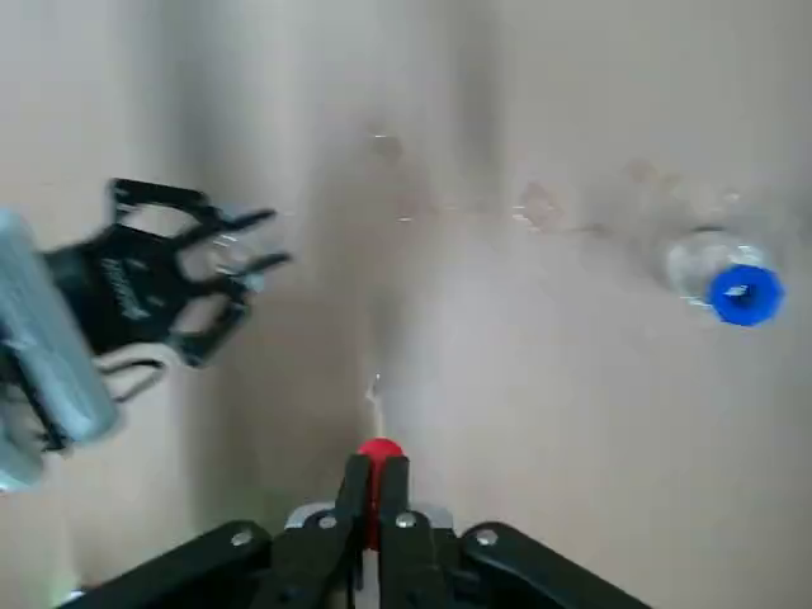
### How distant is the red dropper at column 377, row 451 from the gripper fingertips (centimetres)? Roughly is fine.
about 1 centimetre

